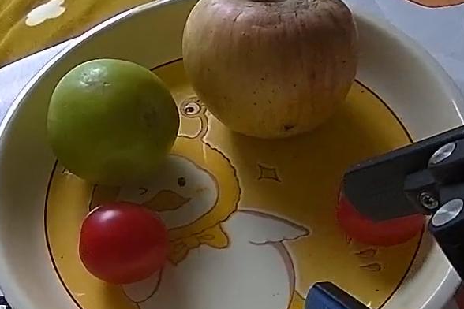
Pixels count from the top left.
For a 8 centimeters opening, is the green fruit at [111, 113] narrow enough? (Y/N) Y.
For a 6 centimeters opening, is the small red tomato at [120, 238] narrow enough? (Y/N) Y.
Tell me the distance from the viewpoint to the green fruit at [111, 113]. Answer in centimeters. 23 centimeters.
